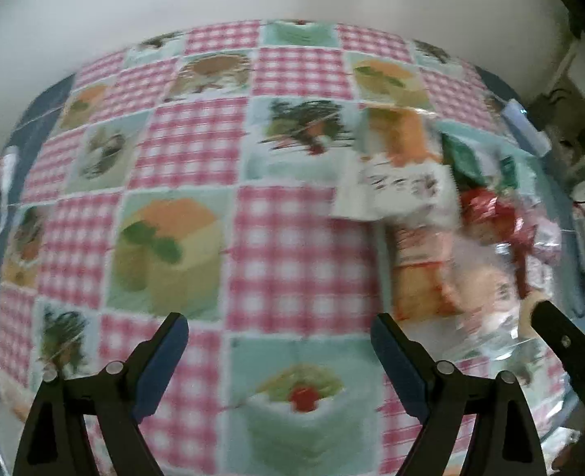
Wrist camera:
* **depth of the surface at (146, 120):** 24.9cm
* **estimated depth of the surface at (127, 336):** 16.7cm
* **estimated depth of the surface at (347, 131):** 24.4cm
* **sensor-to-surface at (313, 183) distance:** 22.0cm
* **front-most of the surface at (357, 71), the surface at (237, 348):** the surface at (237, 348)
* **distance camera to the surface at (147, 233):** 20.0cm
